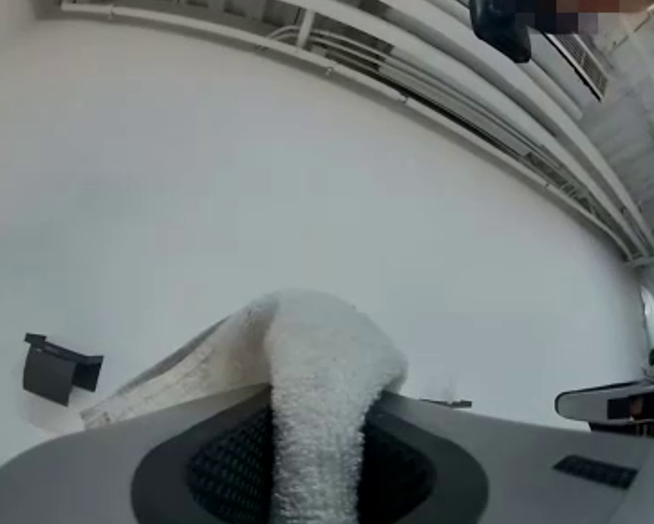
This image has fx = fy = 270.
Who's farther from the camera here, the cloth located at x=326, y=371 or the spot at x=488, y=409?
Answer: The spot at x=488, y=409.
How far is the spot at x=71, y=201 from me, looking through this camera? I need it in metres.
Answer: 0.655 metres.
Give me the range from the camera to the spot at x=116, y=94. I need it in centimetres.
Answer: 82.3 centimetres.
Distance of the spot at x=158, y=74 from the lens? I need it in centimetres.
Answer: 93.1 centimetres.
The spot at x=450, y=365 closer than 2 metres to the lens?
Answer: Yes.
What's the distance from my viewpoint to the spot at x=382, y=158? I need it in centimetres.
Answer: 125.7 centimetres.
